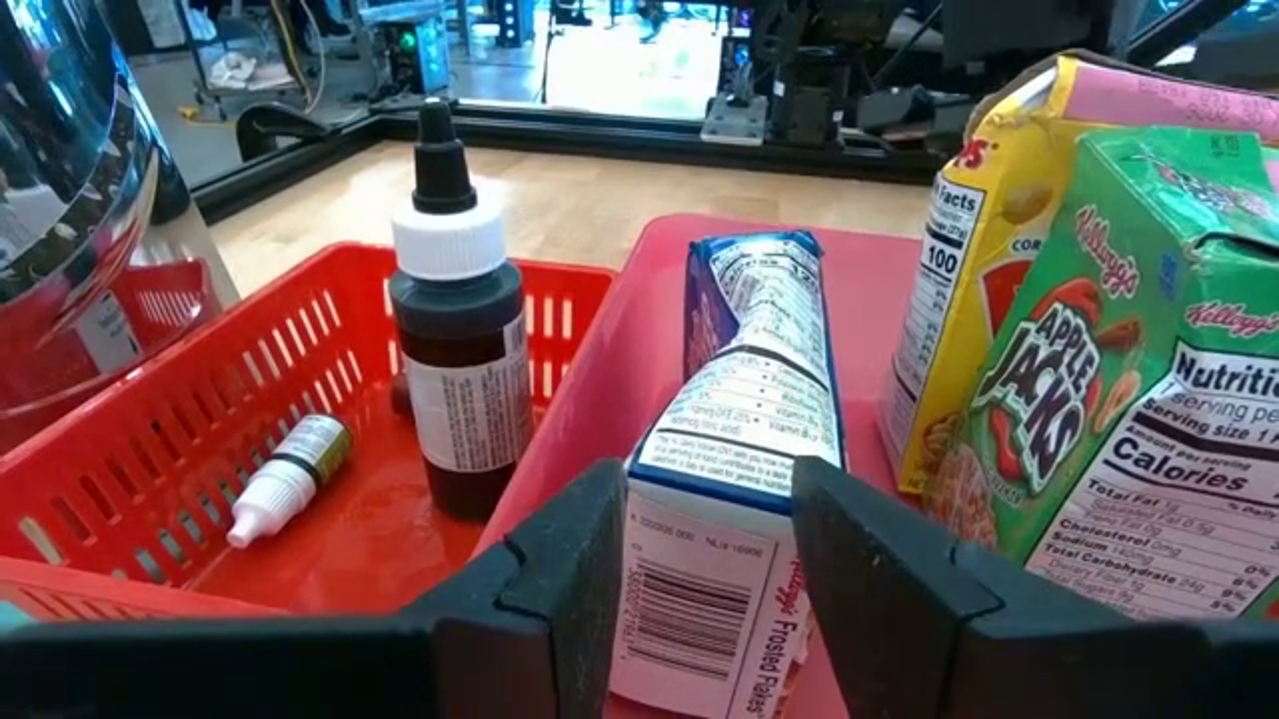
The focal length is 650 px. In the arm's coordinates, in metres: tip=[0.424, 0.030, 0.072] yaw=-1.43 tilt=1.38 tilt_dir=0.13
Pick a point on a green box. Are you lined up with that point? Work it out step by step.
Green box: pixel (1140, 380)
Where the gripper would land, going straight down: (697, 541)
Offset right in the image ≈ 0.070 m
Offset up in the image ≈ 0.004 m
Image right, in the arm's axes = (cos(yaw), sin(yaw)) = (cos(-1.43), sin(-1.43)) = (0.140, -0.990)
Image up, in the arm's axes = (-sin(yaw), cos(yaw)) = (0.990, 0.140)
Move = offset right × image right + offset up × image up = 0.070 × (0.140, -0.990) + 0.004 × (0.990, 0.140) = (0.014, -0.069) m
Target = tip + move = (0.424, 0.030) + (0.014, -0.069) = (0.438, -0.039) m
Distance to move = √(0.014² + (-0.069)²) = 0.070 m
Lined up (within 0.02 m)? 0.070 ≥ 0.02, so no
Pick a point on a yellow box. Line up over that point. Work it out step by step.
Yellow box: pixel (978, 260)
Where the gripper would land, going straight down: (697, 541)
Offset right in the image ≈ 0.079 m
Offset up in the image ≈ 0.079 m
Image right, in the arm's axes = (cos(yaw), sin(yaw)) = (cos(-1.43), sin(-1.43)) = (0.140, -0.990)
Image up, in the arm's axes = (-sin(yaw), cos(yaw)) = (0.990, 0.140)
Move = offset right × image right + offset up × image up = 0.079 × (0.140, -0.990) + 0.079 × (0.990, 0.140) = (0.089, -0.067) m
Target = tip + move = (0.424, 0.030) + (0.089, -0.067) = (0.513, -0.037) m
Distance to move = √(0.089² + (-0.067)²) = 0.111 m
Already lined up (within 0.02 m)? 0.111 ≥ 0.02, so no
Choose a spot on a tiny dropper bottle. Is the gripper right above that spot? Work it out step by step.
Tiny dropper bottle: pixel (280, 476)
Where the gripper would land, going straight down: (697, 541)
Offset right in the image ≈ -0.115 m
Offset up in the image ≈ 0.062 m
Image right, in the arm's axes = (cos(yaw), sin(yaw)) = (cos(-1.43), sin(-1.43)) = (0.140, -0.990)
Image up, in the arm's axes = (-sin(yaw), cos(yaw)) = (0.990, 0.140)
Move = offset right × image right + offset up × image up = -0.115 × (0.140, -0.990) + 0.062 × (0.990, 0.140) = (0.045, 0.123) m
Target = tip + move = (0.424, 0.030) + (0.045, 0.123) = (0.469, 0.153) m
Distance to move = √(0.045² + 0.123²) = 0.131 m
Lined up (within 0.02 m)? 0.131 ≥ 0.02, so no
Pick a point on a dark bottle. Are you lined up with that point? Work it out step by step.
Dark bottle: pixel (460, 342)
Where the gripper would land, going straight down: (697, 541)
Offset right in the image ≈ -0.056 m
Offset up in the image ≈ 0.056 m
Image right, in the arm's axes = (cos(yaw), sin(yaw)) = (cos(-1.43), sin(-1.43)) = (0.140, -0.990)
Image up, in the arm's axes = (-sin(yaw), cos(yaw)) = (0.990, 0.140)
Move = offset right × image right + offset up × image up = -0.056 × (0.140, -0.990) + 0.056 × (0.990, 0.140) = (0.048, 0.063) m
Target = tip + move = (0.424, 0.030) + (0.048, 0.063) = (0.472, 0.093) m
Distance to move = √(0.048² + 0.063²) = 0.079 m
Lined up (within 0.02 m)? 0.079 ≥ 0.02, so no
